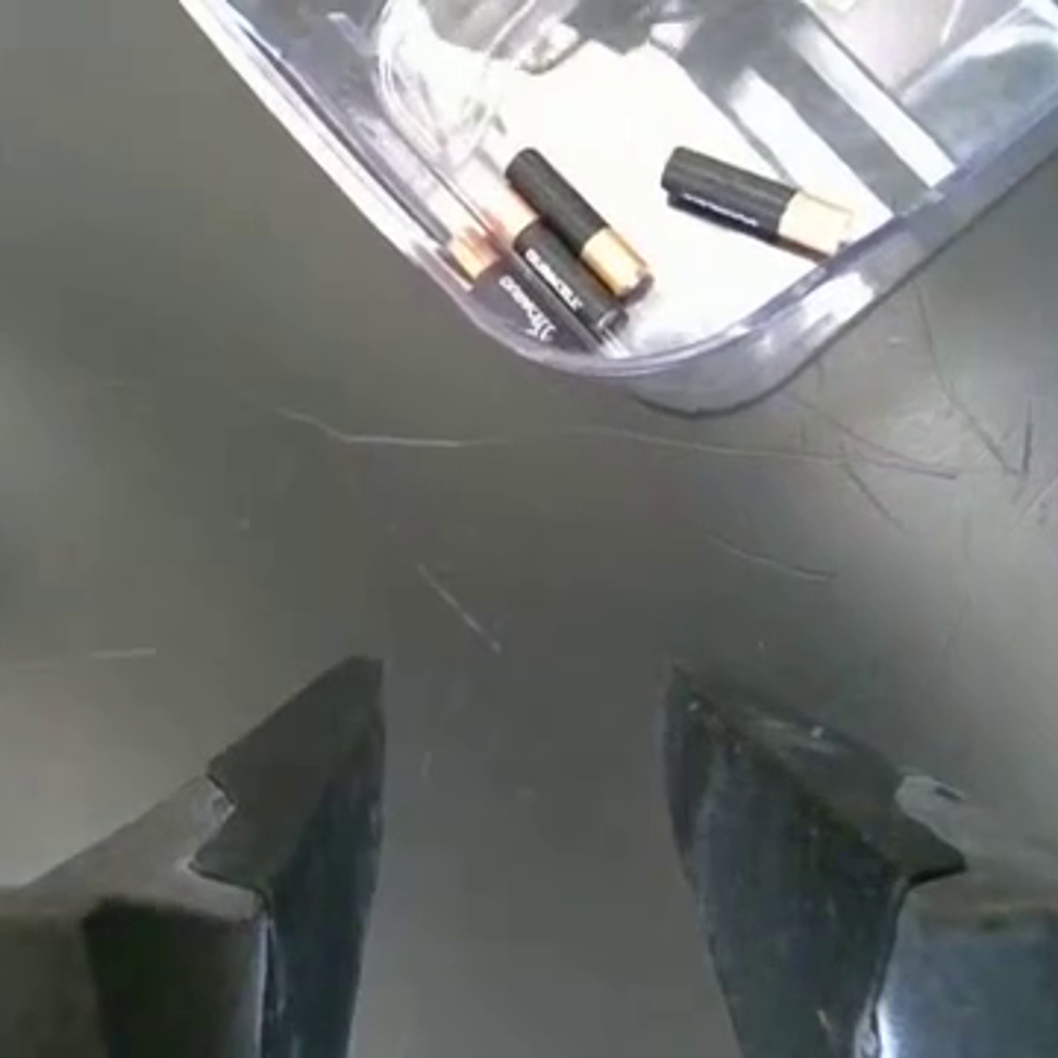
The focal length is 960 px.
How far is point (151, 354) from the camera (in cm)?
28.6
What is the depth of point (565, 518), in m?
0.240
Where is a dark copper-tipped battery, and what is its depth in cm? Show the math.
Pixel: (724, 192)
Endpoints: (666, 172), (845, 237)
Span in the image = sqrt((845 - 666)^2 + (237 - 172)^2) = 190 px
Actual span ≈ 4.4 cm
Distance from the camera = focal length * actual span / span in the image = 960 * 4.4 / 190 = 22.2 cm
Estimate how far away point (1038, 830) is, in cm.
20.0
